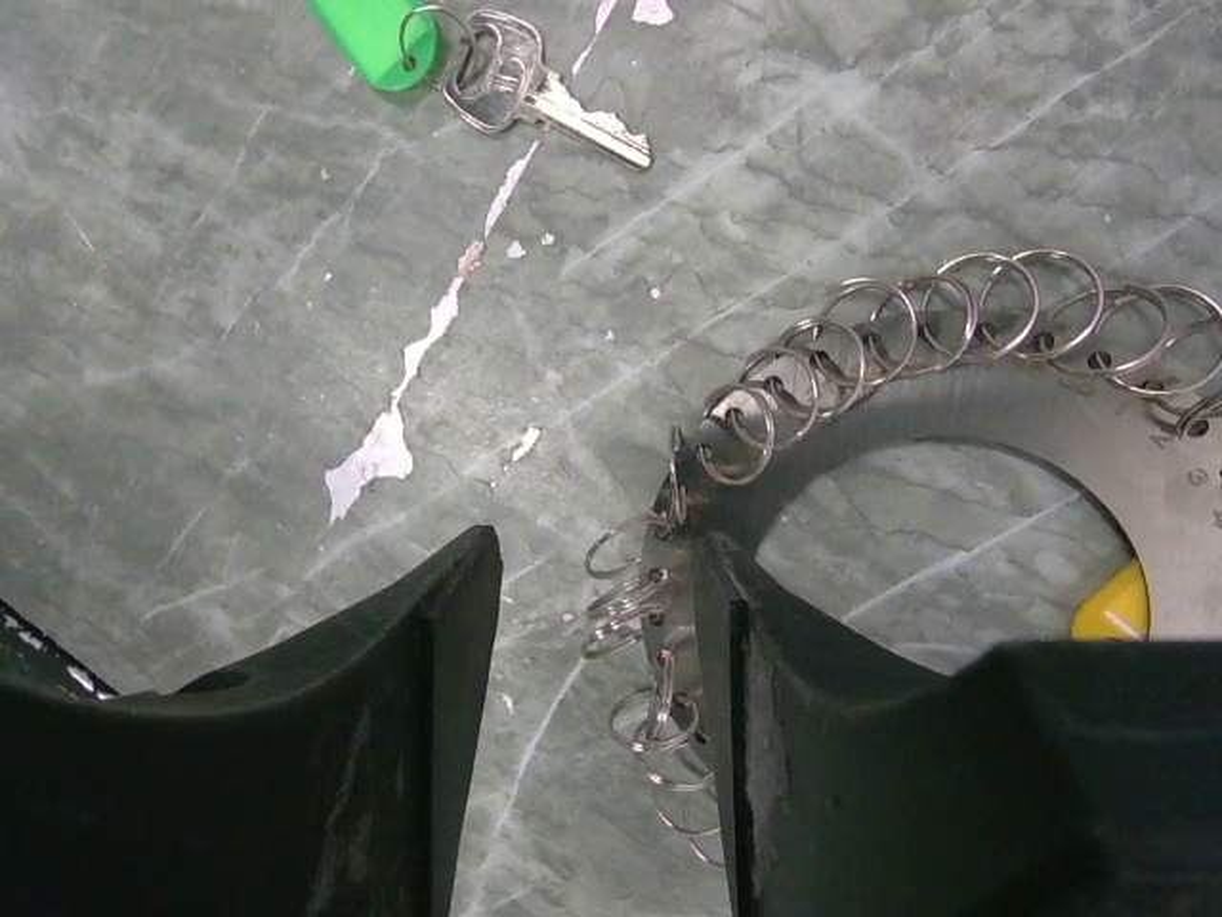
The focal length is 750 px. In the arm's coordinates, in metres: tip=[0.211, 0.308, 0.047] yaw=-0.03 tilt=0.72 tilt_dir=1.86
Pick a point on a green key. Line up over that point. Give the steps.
Green key: pixel (392, 52)
Where the gripper would land: (652, 491)
Error right in the image: about -0.062 m
Error up in the image: about 0.102 m
Image right, in the arm's axes = (cos(yaw), sin(yaw)) = (cos(-0.03), sin(-0.03)) = (1.000, -0.030)
Image up, in the arm's axes = (-sin(yaw), cos(yaw)) = (0.030, 1.000)
Move = error right * image right + error up * image up = -0.062 * (1.000, -0.030) + 0.102 * (0.030, 1.000) = (-0.059, 0.104) m
New position = tip + move = (0.211, 0.308) + (-0.059, 0.104) = (0.152, 0.412) m
Distance to move = sqrt((-0.059)^2 + 0.104^2) = 0.120 m
Lined up before the move (within 0.02 m)? 0.120 >= 0.02, so no
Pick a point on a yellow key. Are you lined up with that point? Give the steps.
Yellow key: pixel (1114, 612)
Where the gripper would land: (652, 491)
Error right in the image: about 0.105 m
Error up in the image: about -0.020 m
Image right, in the arm's axes = (cos(yaw), sin(yaw)) = (cos(-0.03), sin(-0.03)) = (1.000, -0.030)
Image up, in the arm's axes = (-sin(yaw), cos(yaw)) = (0.030, 1.000)
Move = error right * image right + error up * image up = 0.105 * (1.000, -0.030) + (-0.020) * (0.030, 1.000) = (0.104, -0.023) m
New position = tip + move = (0.211, 0.308) + (0.104, -0.023) = (0.315, 0.285) m
Distance to move = sqrt(0.104^2 + (-0.023)^2) = 0.107 m
Lined up (within 0.02 m)? 0.107 >= 0.02, so no
